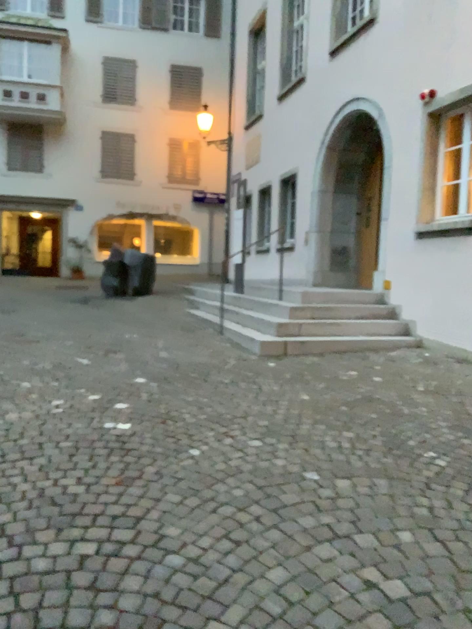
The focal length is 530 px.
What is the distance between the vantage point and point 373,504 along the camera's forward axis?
2.65m

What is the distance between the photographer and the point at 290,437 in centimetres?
349

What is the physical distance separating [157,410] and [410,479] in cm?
186

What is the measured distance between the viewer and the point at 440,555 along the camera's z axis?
2.25 metres

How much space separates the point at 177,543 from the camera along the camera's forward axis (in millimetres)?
2295

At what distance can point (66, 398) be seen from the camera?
415 cm

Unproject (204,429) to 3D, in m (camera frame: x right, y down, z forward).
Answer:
(-0.21, 0.83, 3.59)

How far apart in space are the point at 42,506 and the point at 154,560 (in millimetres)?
722

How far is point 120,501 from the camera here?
262cm

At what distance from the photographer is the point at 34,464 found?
3006 millimetres

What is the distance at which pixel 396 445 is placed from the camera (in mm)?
3404

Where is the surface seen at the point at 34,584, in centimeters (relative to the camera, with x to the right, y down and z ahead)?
(-76, 105, 200)

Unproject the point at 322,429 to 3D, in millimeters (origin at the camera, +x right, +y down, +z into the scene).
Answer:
(598, 841, 3633)

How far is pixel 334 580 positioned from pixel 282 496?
656mm

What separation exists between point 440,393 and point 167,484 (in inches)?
105

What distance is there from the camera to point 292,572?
2.12m
